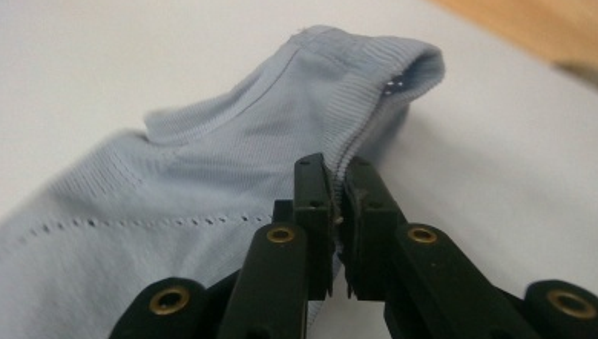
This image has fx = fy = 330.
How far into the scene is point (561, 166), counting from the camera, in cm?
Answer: about 15.5cm
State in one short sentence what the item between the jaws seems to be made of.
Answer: It seems to be made of a soft, finely ribbed knit fabric.
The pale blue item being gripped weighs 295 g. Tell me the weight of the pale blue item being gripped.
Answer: 295 g
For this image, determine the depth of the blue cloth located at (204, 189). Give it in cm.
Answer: about 14.3cm
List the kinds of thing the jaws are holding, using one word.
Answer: Fabric
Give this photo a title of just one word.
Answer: Grasp
